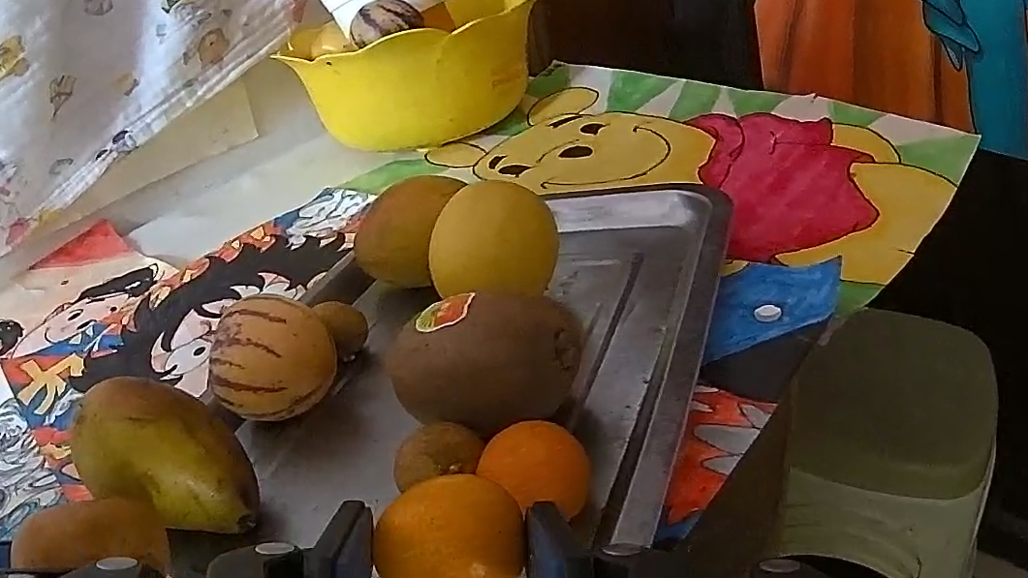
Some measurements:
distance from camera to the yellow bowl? 0.485 m
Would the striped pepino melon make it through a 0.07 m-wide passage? yep
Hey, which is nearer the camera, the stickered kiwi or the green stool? the stickered kiwi
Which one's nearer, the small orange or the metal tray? the small orange
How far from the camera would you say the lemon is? 0.288 m
